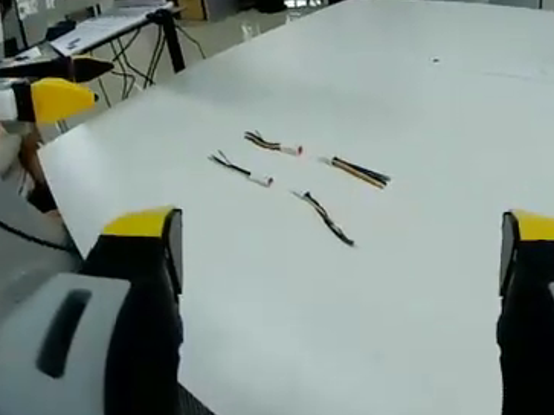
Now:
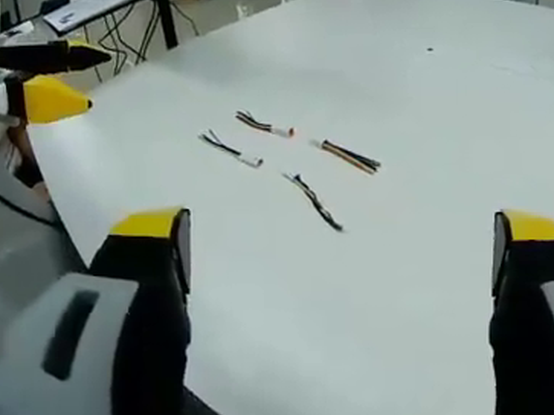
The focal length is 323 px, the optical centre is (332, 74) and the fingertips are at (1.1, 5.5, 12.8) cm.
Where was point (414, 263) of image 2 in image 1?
[423, 273]
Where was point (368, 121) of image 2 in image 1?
[376, 135]
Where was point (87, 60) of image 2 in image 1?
[93, 72]
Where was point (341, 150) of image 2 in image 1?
[351, 166]
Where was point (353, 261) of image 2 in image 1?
[361, 274]
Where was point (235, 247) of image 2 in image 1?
[246, 265]
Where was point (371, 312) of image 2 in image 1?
[381, 322]
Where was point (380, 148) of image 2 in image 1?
[389, 160]
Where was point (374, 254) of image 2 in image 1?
[384, 266]
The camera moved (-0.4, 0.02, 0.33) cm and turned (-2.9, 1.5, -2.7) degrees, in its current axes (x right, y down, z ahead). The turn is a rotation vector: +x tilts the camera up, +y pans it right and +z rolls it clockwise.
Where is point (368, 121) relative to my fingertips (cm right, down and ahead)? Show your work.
Match in image 1: (376, 135)
Lens distortion: small
With the camera's turn undone = (376, 135) rotated by (2.9, -1.5, 2.7) degrees = (365, 120)
Disparity in x = 365 - 368 = -3 px, too small to triangulate
Depth by eye: about 39.0 cm
Right of the camera = (x - centre x) * depth / focal length = (368 - 332) * 39.0 / 323 = 4.3 cm
Down from the camera = (y - centre y) * depth / focal length = (121 - 74) * 39.0 / 323 = 5.7 cm
Offset = (right, down, depth) - fingertips = (4.3, 5.7, 39.0) - (1.1, 5.5, 12.8) = (3.2, 0.2, 26.2) cm
Between the fingers? no
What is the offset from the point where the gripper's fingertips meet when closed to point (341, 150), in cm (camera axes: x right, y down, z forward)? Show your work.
Match in image 1: (351, 166)
Lens distortion: small
With the camera's turn undone = (351, 166) rotated by (2.9, -1.5, 2.7) degrees = (338, 149)
Disparity in x = 338 - 341 = -3 px, too small to triangulate
Depth by eye: about 33.8 cm
Right of the camera: about 0.9 cm
Down from the camera: about 8.1 cm
Offset = (right, down, depth) - fingertips = (0.9, 8.1, 33.8) - (1.1, 5.5, 12.8) = (-0.2, 2.6, 21.0) cm
Between the fingers? no
